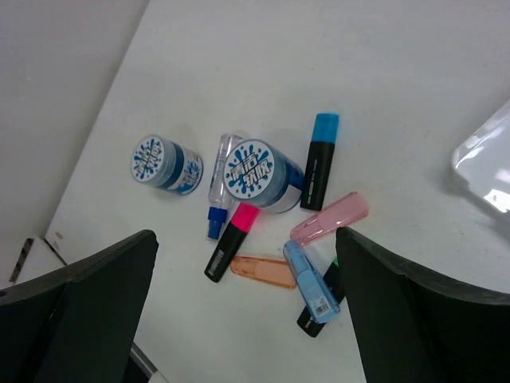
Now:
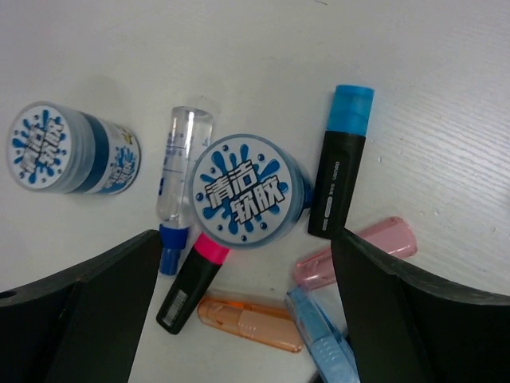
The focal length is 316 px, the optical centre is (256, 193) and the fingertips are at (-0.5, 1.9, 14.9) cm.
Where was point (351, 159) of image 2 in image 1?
[325, 157]
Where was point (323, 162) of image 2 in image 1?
[309, 160]
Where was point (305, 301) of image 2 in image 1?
[294, 249]
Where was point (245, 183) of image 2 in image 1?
[251, 165]
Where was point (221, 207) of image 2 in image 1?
[238, 180]
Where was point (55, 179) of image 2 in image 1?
[153, 175]
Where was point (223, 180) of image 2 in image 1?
[240, 165]
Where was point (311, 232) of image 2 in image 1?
[301, 206]
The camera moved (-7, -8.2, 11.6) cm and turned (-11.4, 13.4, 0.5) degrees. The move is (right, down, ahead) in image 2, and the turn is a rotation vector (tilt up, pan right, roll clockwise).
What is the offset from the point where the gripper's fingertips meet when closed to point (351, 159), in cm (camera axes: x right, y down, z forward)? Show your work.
Match in image 1: (325, 157)
Lens distortion: small
Without the rotation = (325, 157) rotated by (11.4, -13.4, -0.5) degrees = (251, 92)
Disparity in x = 251 - 351 = -100 px
Pixels from centre = 251 - 256 = -5 px
Depth = (focal length · move right - pixels from centre · move ahead) / disparity = (316 · (-7) - (-5) · 11.6) / (-100) = (-2212 - (-58)) / (-100) = -2154 / (-100) = 21.5 cm
Right of the camera = (x - centre x) · depth / focal length = (351 - 256) · 21.5 / 316 = 6.5 cm
Down from the camera = (y - centre y) · depth / focal length = (159 - 193) · 21.5 / 316 = -2.3 cm
Offset = (right, down, depth) - fingertips = (6.5, -2.3, 21.5) - (-0.5, 1.9, 14.9) = (7.0, -4.2, 6.6) cm
Between the fingers? no
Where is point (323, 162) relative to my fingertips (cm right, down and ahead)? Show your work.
Match in image 1: (309, 160)
Lens distortion: small
Without the rotation = (309, 160) rotated by (11.4, -13.4, -0.5) degrees = (234, 95)
Disparity in x = 234 - 323 = -89 px
Pixels from centre = 234 - 256 = -22 px
Depth = (focal length · move right - pixels from centre · move ahead) / disparity = (316 · (-7) - (-22) · 11.6) / (-89) = (-2212 - (-255.2)) / (-89) = -1956.8 / (-89) = 22.0 cm
Right of the camera = (x - centre x) · depth / focal length = (323 - 256) · 22.0 / 316 = 4.7 cm
Down from the camera = (y - centre y) · depth / focal length = (162 - 193) · 22.0 / 316 = -2.2 cm
Offset = (right, down, depth) - fingertips = (4.7, -2.2, 22.0) - (-0.5, 1.9, 14.9) = (5.2, -4.1, 7.1) cm
Between the fingers? no
